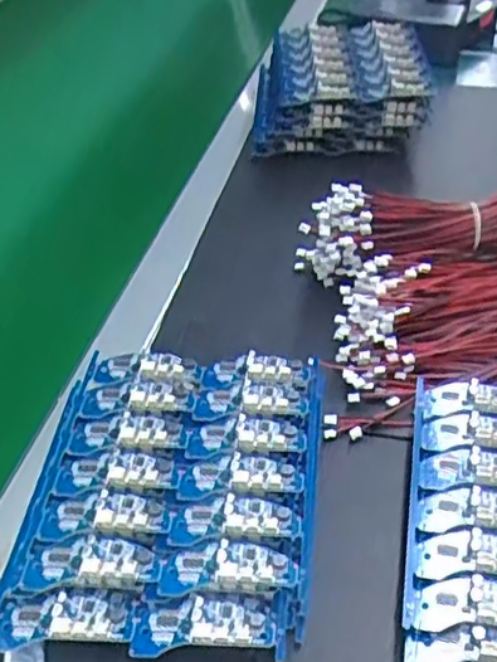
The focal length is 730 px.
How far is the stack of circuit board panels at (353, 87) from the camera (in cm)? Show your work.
Opposite edges: (258, 87), (432, 87)
Actual size ≈ 16.3 cm
Size in the image = 432 - 258 = 174 px
Distance from the camera = focal length × actual size / size in the image = 730 × 16.3 / 174 = 68.4 cm
